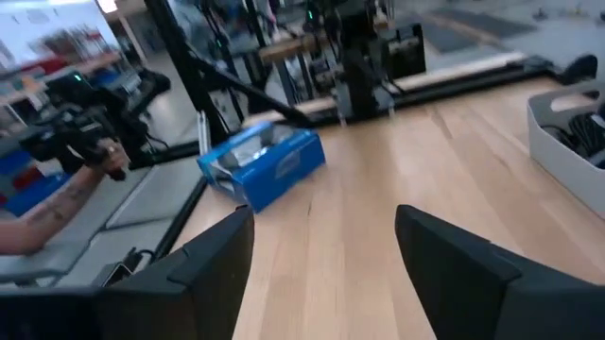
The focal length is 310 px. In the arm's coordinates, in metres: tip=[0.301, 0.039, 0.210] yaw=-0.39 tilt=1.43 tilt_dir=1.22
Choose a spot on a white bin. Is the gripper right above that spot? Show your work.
White bin: at (579, 175)
Where the gripper would land: below the picture
Gap right in the picture ≈ 0.252 m
Gap up in the picture ≈ 0.202 m
Picture right, in the arm's axes = (cos(yaw), sin(yaw)) = (cos(-0.39), sin(-0.39)) = (0.925, -0.380)
Picture up, in the arm's axes = (-sin(yaw), cos(yaw)) = (0.380, 0.925)
Move = gap right × picture right + gap up × picture up = 0.252 × (0.925, -0.380) + 0.202 × (0.380, 0.925) = (0.310, 0.091) m
New position = tip + move = (0.301, 0.039) + (0.310, 0.091) = (0.611, 0.130) m
Distance to move = √(0.310² + 0.091²) = 0.323 m
Lined up (within 0.02 m)? 0.323 ≥ 0.02, so no
